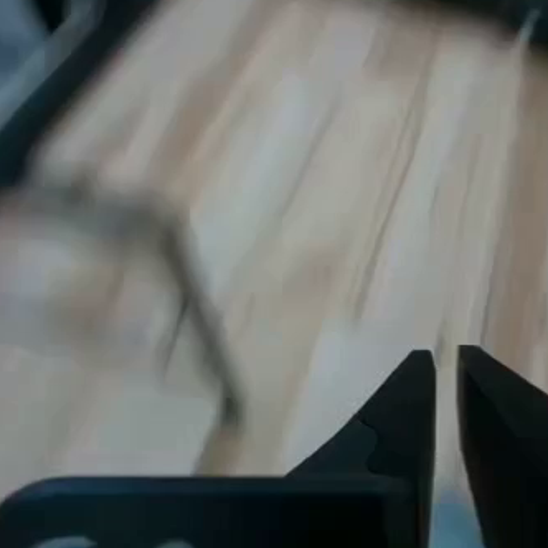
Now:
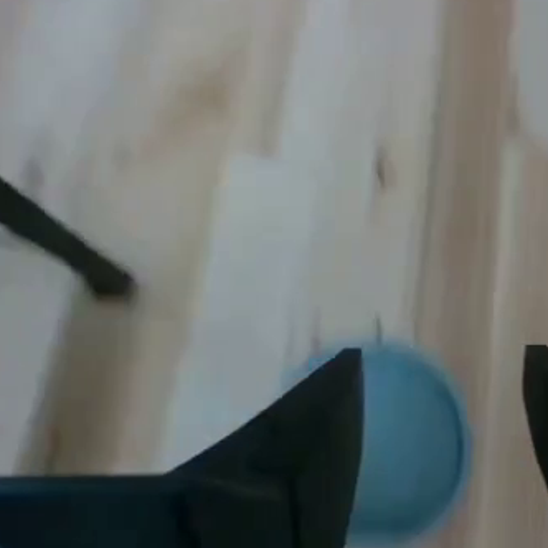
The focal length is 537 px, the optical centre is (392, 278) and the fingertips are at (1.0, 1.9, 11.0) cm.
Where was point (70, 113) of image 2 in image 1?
[219, 265]
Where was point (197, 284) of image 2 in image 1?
[291, 416]
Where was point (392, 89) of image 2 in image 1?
[453, 289]
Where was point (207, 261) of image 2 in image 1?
[301, 399]
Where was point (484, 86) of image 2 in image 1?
[523, 296]
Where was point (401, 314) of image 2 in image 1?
[449, 470]
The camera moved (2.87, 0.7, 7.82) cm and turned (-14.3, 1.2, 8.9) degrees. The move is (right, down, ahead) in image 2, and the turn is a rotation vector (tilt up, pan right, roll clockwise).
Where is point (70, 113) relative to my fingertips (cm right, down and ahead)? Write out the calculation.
Same point in image 1: (219, 265)
Lens distortion: small
Corrected for the turn = (219, 265) rotated by (14.3, -1.2, -8.9) degrees = (190, 157)
Parallax in x = 190 − 70 = 120 px
Pixels from centre = 190 − 392 = -202 px
Depth = (focal length × move right − pixels from centre × move ahead) ÷ parallax = (537 × 2.87 − (-202) × 7.82) ÷ 120 = (1541.19 − (-1579.64)) ÷ 120 = 3120.83 ÷ 120 = 26.0 cm
Right of the camera ≈ -15.8 cm
Down from the camera ≈ -8.1 cm
From the fingertips = (right, down, depth) − fingertips = (-15.8, -8.1, 26.0) − (1.0, 1.9, 11.0) = (-16.8, -10.0, 15.0) cm
Between the fingers? no
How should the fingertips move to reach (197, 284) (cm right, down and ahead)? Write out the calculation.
Same point in image 1: (291, 416)
Lens distortion: small
Corrected for the turn = (291, 416) rotated by (14.3, -1.2, -8.9) degrees = (295, 294)
Parallax in x = 295 − 197 = 98 px
Pixels from centre = 295 − 392 = -97 px
Depth = (focal length × move right − pixels from centre × move ahead) ÷ parallax = (537 × 2.87 − (-97) × 7.82) ÷ 98 = (1541.19 − (-758.54)) ÷ 98 = 2299.73 ÷ 98 = 23.5 cm
Right of the camera = (x − centre x) × depth ÷ focal length = (197 − 392) × 23.5 ÷ 537 = -8.5 cm
Down from the camera = (y − centre y) × depth ÷ focal length = (284 − 278) × 23.5 ÷ 537 = 0.3 cm
From the fingertips = (right, down, depth) − fingertips = (-8.5, 0.3, 23.5) − (1.0, 1.9, 11.0) = (-9.5, -1.6, 12.5) cm
Between the fingers? no
